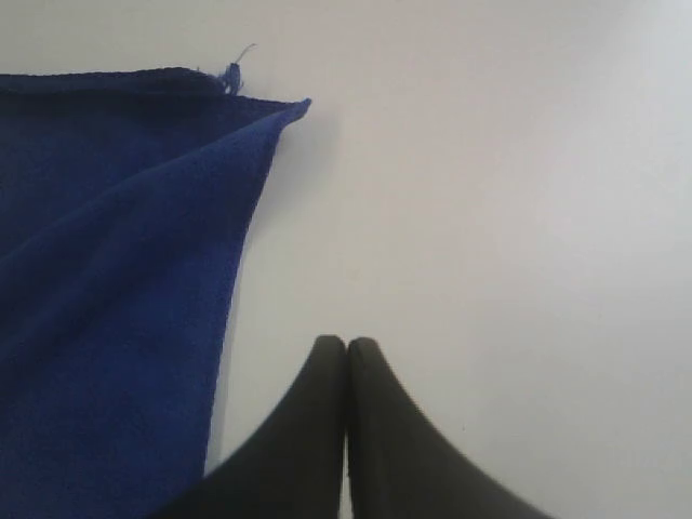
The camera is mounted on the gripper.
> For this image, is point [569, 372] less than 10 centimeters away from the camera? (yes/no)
no
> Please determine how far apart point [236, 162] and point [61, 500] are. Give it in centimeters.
Somewhere around 13.8 centimeters.
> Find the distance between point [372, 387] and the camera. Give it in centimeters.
It's roughly 9.2 centimeters from the lens.
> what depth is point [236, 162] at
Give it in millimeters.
Depth: 228 millimeters.
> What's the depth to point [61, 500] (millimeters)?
181 millimeters from the camera.
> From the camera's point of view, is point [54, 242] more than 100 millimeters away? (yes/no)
yes
